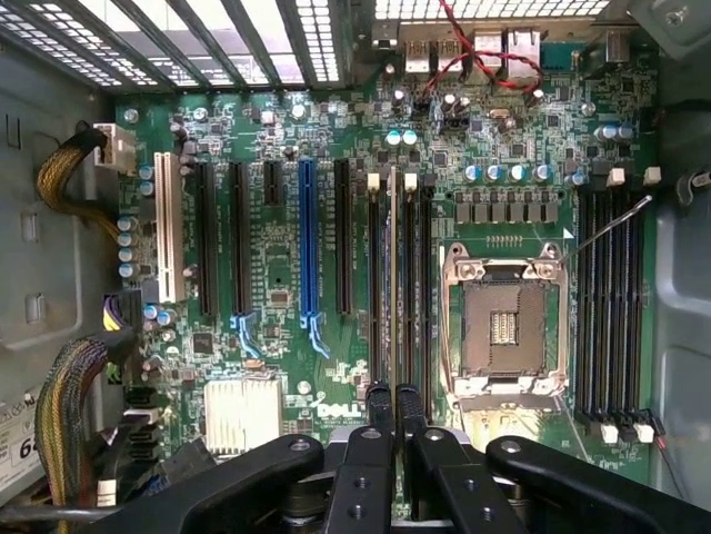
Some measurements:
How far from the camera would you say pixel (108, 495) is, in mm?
221 millimetres.

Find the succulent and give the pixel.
Succulent not visible.

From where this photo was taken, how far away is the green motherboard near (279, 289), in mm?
265 millimetres.

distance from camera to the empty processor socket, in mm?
261 millimetres.

